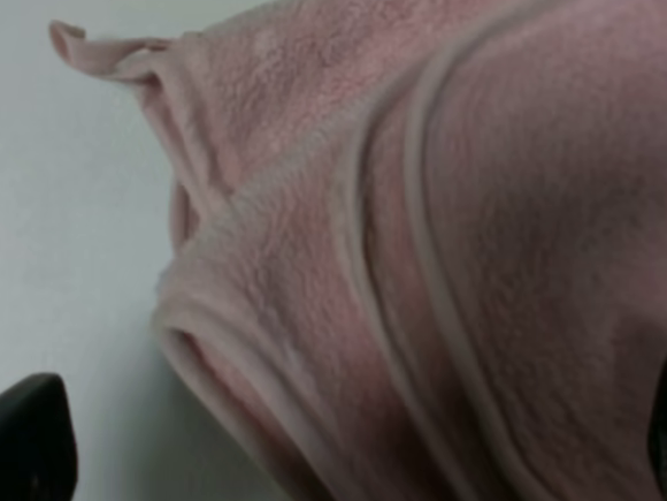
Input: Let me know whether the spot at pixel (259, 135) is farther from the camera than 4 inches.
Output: Yes
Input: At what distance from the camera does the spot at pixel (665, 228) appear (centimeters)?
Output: 15.6
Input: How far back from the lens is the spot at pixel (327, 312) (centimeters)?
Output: 14.4
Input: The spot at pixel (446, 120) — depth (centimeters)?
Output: 15.7
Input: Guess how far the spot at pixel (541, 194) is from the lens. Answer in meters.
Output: 0.155
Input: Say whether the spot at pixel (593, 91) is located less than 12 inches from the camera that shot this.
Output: Yes
